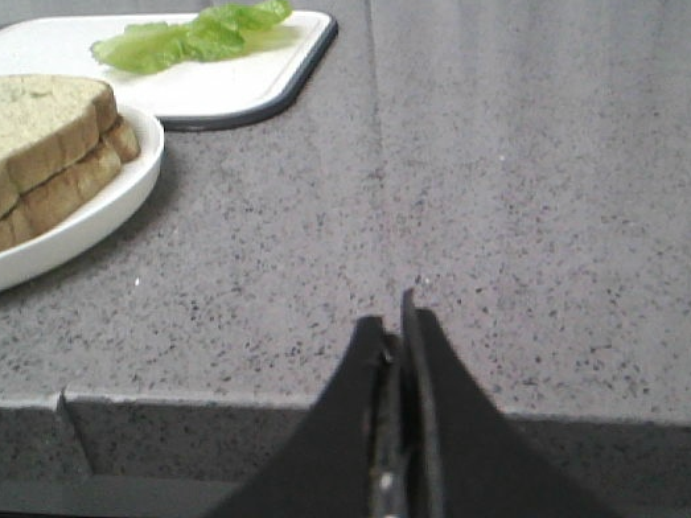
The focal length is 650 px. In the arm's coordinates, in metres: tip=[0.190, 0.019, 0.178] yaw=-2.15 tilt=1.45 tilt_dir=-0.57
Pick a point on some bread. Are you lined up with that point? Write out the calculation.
Bread: at (50, 142)
Spot straight below the gripper: below the picture
Error right in the picture ≈ -0.157 m
Error up in the picture ≈ 0.181 m
Picture right, in the arm's axes = (cos(yaw), sin(yaw)) = (cos(-2.15), sin(-2.15)) = (-0.547, -0.837)
Picture up, in the arm's axes = (-sin(yaw), cos(yaw)) = (0.837, -0.547)
Move = error right × picture right + error up × picture up = -0.157 × (-0.547, -0.837) + 0.181 × (0.837, -0.547) = (0.237, 0.032) m
Target = tip + move = (0.190, 0.019) + (0.237, 0.032) = (0.427, 0.051) m
Distance to move = √(0.237² + 0.032²) = 0.239 m
Lined up (within 0.02 m)? 0.239 ≥ 0.02, so no
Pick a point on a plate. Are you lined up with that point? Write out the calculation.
Plate: at (9, 267)
Spot straight below the gripper: below the picture
Error right in the picture ≈ -0.153 m
Error up in the picture ≈ 0.121 m
Picture right, in the arm's axes = (cos(yaw), sin(yaw)) = (cos(-2.15), sin(-2.15)) = (-0.547, -0.837)
Picture up, in the arm's axes = (-sin(yaw), cos(yaw)) = (0.837, -0.547)
Move = error right × picture right + error up × picture up = -0.153 × (-0.547, -0.837) + 0.121 × (0.837, -0.547) = (0.185, 0.062) m
Target = tip + move = (0.190, 0.019) + (0.185, 0.062) = (0.375, 0.081) m
Distance to move = √(0.185² + 0.062²) = 0.195 m
Lined up (within 0.02 m)? 0.195 ≥ 0.02, so no
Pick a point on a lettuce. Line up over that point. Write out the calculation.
Lettuce: at (223, 32)
Spot straight below the gripper: below the picture
Error right in the picture ≈ -0.128 m
Error up in the picture ≈ 0.397 m
Picture right, in the arm's axes = (cos(yaw), sin(yaw)) = (cos(-2.15), sin(-2.15)) = (-0.547, -0.837)
Picture up, in the arm's axes = (-sin(yaw), cos(yaw)) = (0.837, -0.547)
Move = error right × picture right + error up × picture up = -0.128 × (-0.547, -0.837) + 0.397 × (0.837, -0.547) = (0.402, -0.110) m
Target = tip + move = (0.190, 0.019) + (0.402, -0.110) = (0.592, -0.091) m
Distance to move = √(0.402² + (-0.110)²) = 0.417 m
Lined up already (within 0.02 m)? 0.417 ≥ 0.02, so no
